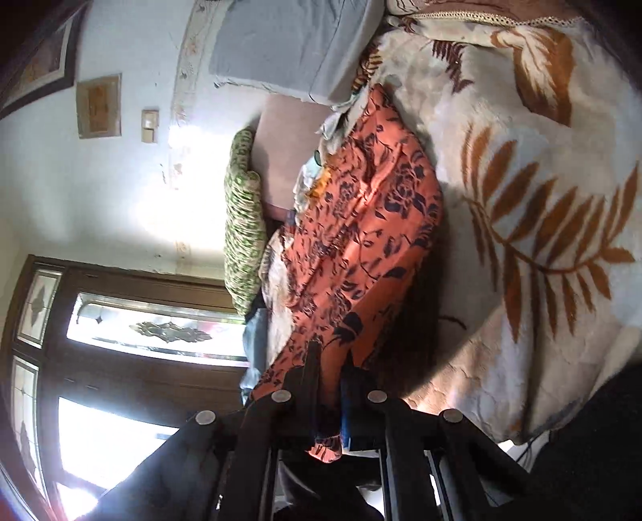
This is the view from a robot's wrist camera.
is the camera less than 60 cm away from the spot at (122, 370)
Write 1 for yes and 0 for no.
0
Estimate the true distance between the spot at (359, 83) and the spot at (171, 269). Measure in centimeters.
163.8 cm
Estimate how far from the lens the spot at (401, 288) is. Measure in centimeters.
13.8 cm or so.
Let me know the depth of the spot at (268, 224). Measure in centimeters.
About 90.8 cm from the camera.
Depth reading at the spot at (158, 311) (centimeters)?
134.4 cm from the camera.
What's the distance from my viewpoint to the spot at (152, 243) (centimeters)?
It's 132.5 cm away.
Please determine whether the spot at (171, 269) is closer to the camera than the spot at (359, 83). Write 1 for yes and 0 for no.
0
